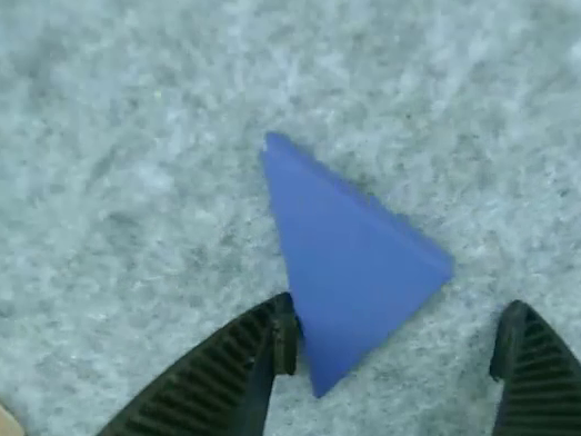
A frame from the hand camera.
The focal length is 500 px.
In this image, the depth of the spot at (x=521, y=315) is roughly 10.7cm.
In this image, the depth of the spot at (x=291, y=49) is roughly 8.9cm.
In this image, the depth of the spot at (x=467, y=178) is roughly 10.0cm.
